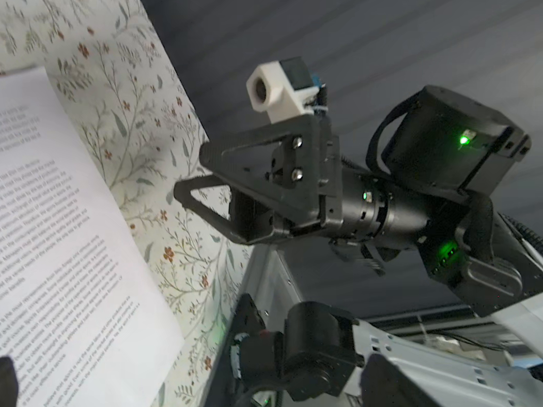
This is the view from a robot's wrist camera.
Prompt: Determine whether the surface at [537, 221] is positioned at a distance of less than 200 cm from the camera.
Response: Yes.

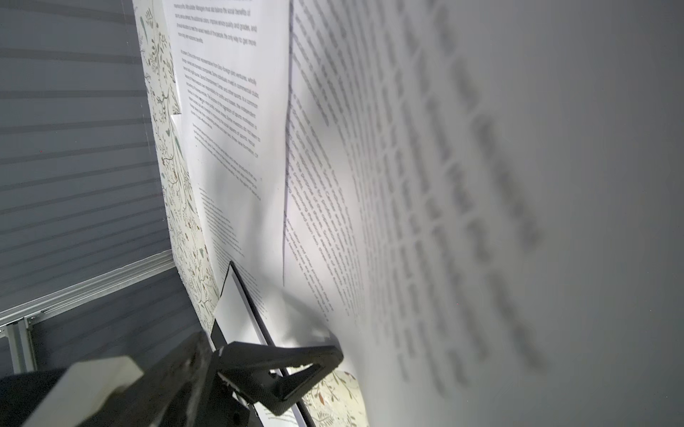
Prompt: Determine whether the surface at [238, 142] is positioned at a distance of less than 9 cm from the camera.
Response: No.

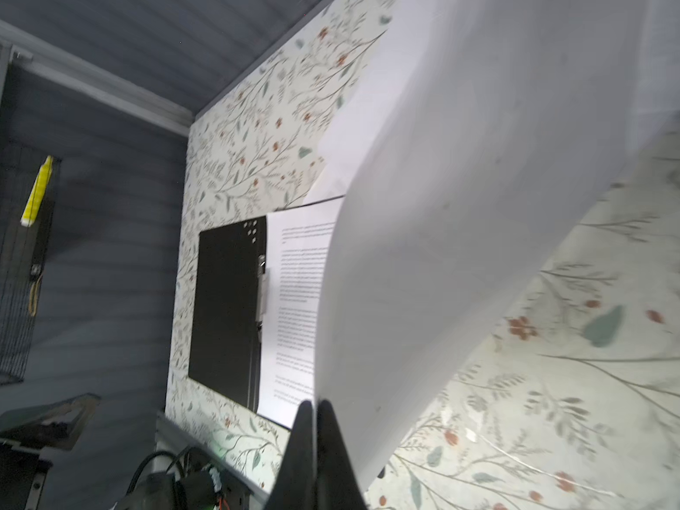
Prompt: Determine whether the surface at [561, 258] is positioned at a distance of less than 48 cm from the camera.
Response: Yes.

